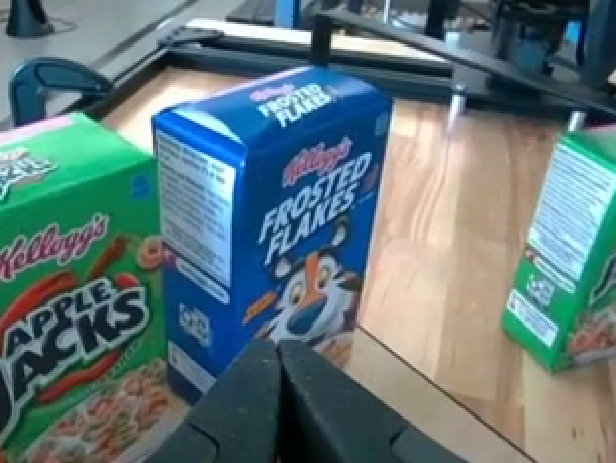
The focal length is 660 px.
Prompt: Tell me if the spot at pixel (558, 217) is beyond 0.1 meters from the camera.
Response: yes

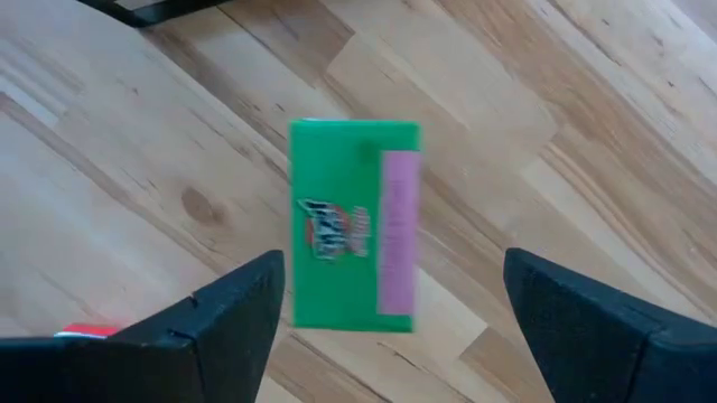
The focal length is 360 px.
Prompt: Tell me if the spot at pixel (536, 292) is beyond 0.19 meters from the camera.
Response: no

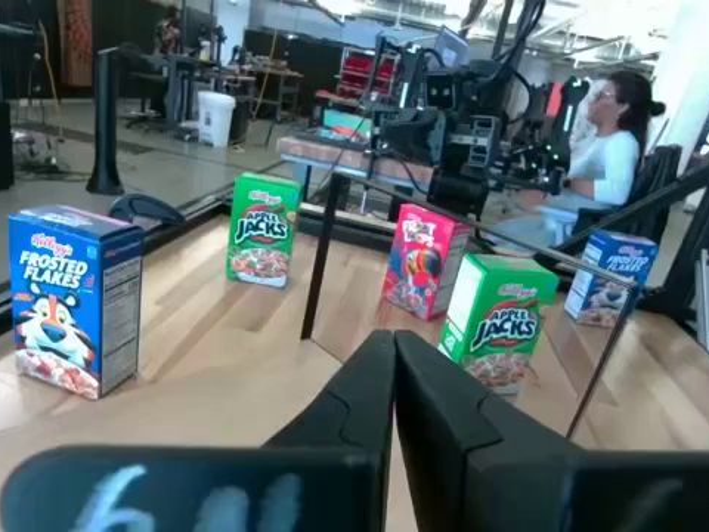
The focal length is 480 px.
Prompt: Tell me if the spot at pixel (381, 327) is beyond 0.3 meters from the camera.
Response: yes

